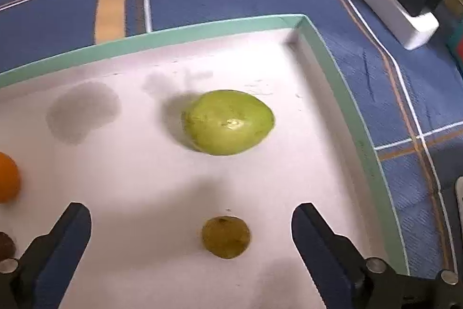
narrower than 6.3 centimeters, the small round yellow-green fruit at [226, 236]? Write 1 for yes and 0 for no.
1
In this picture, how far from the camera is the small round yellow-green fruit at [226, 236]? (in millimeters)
143 millimeters
